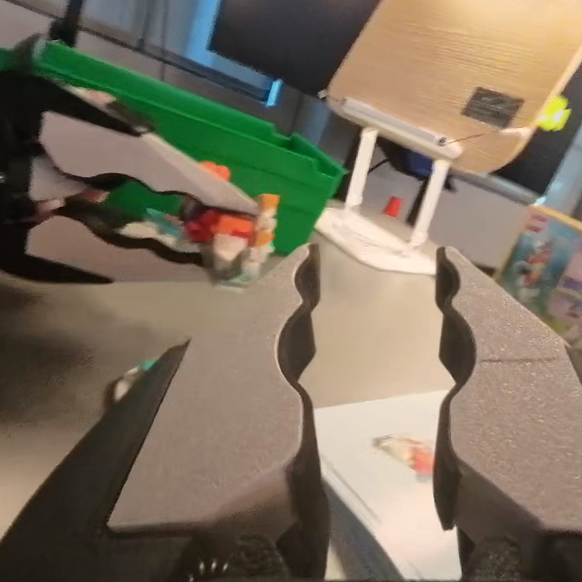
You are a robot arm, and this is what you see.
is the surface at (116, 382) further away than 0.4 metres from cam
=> No.
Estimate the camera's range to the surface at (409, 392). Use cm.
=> 31.9
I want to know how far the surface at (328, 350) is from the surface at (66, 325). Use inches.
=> 6.2
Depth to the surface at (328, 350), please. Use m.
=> 0.337
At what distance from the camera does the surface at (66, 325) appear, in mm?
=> 276
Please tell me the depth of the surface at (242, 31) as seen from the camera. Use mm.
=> 1439
